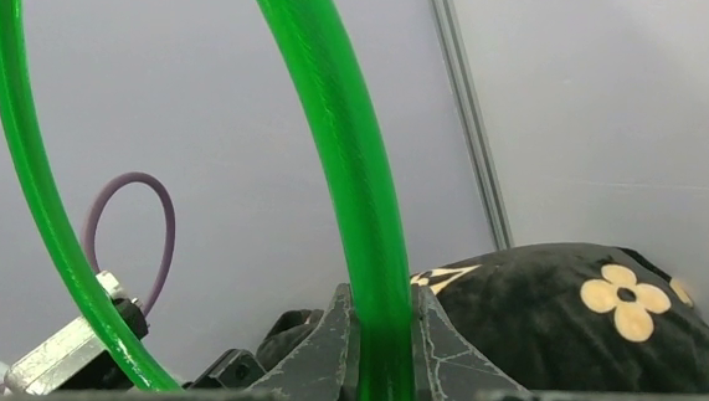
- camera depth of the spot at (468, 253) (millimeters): 1026
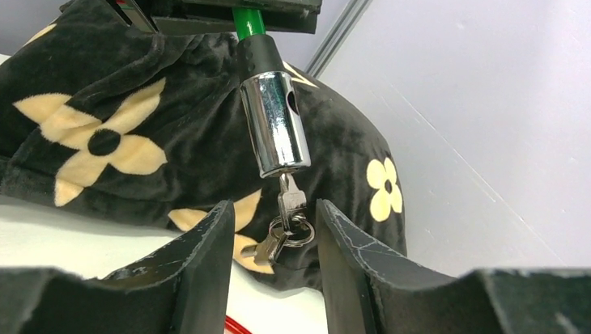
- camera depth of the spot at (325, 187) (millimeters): 468
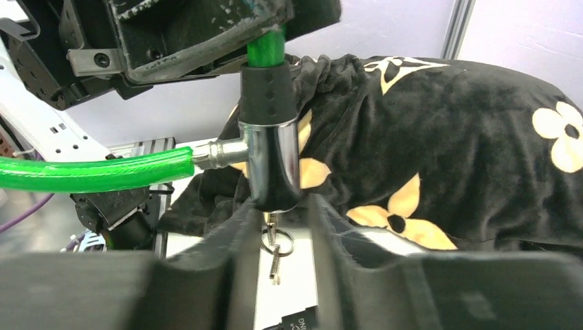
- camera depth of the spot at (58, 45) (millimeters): 210
